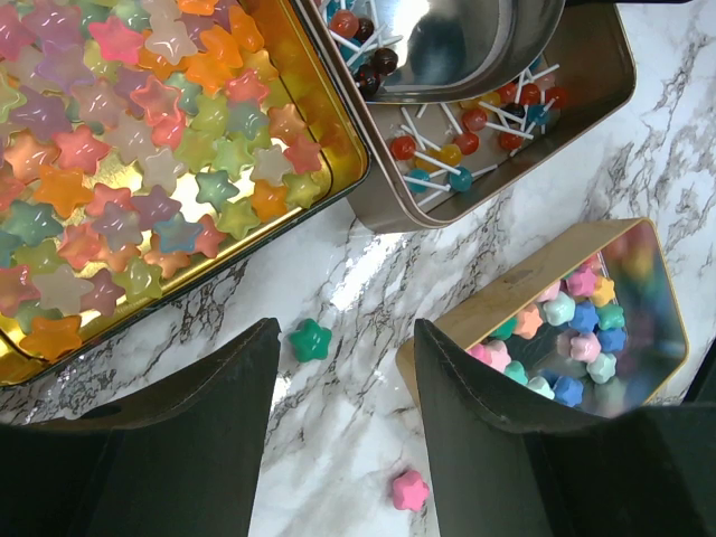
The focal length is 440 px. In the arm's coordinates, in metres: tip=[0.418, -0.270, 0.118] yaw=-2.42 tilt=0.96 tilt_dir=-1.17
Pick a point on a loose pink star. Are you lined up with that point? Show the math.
Loose pink star: pixel (411, 488)
Spot straight below the gripper: (278, 311)
Error right in the picture ≈ 0.077 m
Error up in the picture ≈ -0.108 m
Picture right, in the arm's axes = (cos(yaw), sin(yaw)) = (cos(-2.42), sin(-2.42)) = (-0.751, -0.661)
Picture up, in the arm's axes = (-sin(yaw), cos(yaw)) = (0.661, -0.751)
Move = error right · picture right + error up · picture up = 0.077 · (-0.751, -0.661) + (-0.108) · (0.661, -0.751) = (-0.129, 0.030) m
Target = tip + move = (0.418, -0.270) + (-0.129, 0.030) = (0.289, -0.240) m
Distance to move = √((-0.129)² + 0.030²) = 0.132 m
Lined up (within 0.02 m)? 0.132 ≥ 0.02, so no
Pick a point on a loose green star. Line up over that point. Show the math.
Loose green star: pixel (311, 339)
Spot straight below the gripper: (278, 311)
Error right in the picture ≈ 0.015 m
Error up in the picture ≈ -0.015 m
Picture right, in the arm's axes = (cos(yaw), sin(yaw)) = (cos(-2.42), sin(-2.42)) = (-0.751, -0.661)
Picture up, in the arm's axes = (-sin(yaw), cos(yaw)) = (0.661, -0.751)
Move = error right · picture right + error up · picture up = 0.015 · (-0.751, -0.661) + (-0.015) · (0.661, -0.751) = (-0.021, 0.001) m
Target = tip + move = (0.418, -0.270) + (-0.021, 0.001) = (0.397, -0.269) m
Distance to move = √((-0.021)² + 0.001²) = 0.021 m
Already lined up (within 0.02 m)? 0.021 ≥ 0.02, so no
